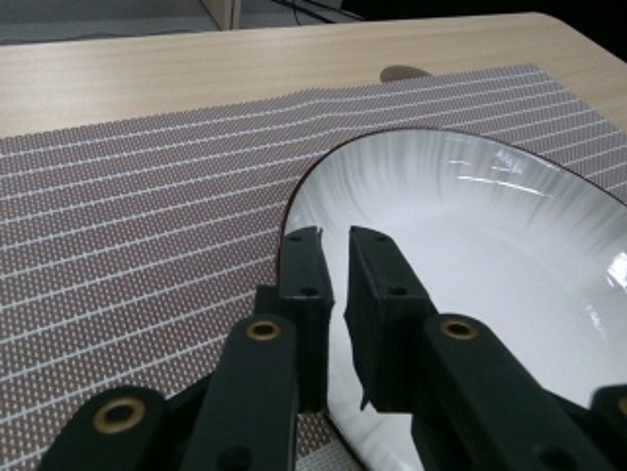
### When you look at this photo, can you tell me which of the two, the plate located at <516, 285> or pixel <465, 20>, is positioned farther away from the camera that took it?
pixel <465, 20>

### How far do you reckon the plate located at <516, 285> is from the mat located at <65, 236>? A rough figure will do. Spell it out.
nineteen centimetres

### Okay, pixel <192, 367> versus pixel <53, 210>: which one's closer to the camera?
pixel <192, 367>

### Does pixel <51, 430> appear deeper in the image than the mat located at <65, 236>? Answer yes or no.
no

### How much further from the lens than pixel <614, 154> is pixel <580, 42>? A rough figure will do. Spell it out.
twelve centimetres

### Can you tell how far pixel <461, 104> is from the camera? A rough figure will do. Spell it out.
twenty-nine centimetres

